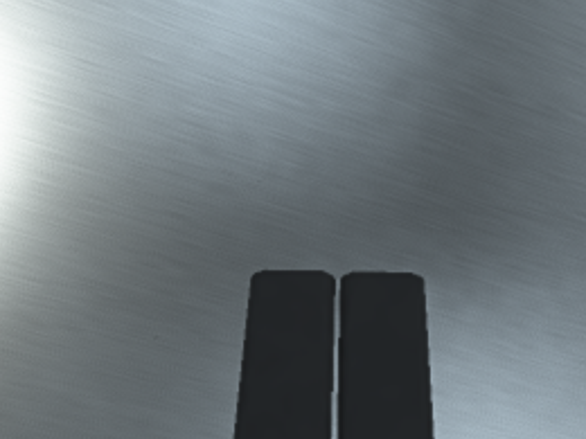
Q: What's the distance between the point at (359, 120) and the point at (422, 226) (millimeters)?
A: 84 mm.
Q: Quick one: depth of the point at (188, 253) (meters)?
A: 0.575 m.
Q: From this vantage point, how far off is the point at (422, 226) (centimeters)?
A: 55.1 cm.
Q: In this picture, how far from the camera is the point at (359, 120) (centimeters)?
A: 49.8 cm.
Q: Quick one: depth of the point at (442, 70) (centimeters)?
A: 47.2 cm.
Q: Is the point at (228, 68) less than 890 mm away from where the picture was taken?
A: Yes.
